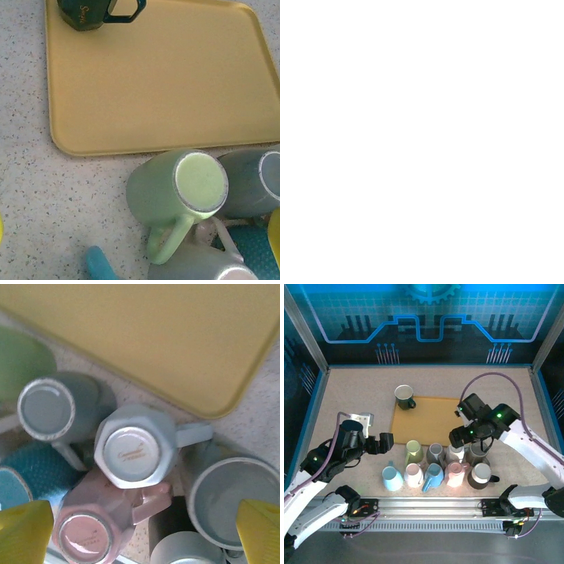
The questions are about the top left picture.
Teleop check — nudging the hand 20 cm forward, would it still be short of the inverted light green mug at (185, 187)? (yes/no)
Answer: no
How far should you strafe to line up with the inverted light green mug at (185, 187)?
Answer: right 4.5 cm
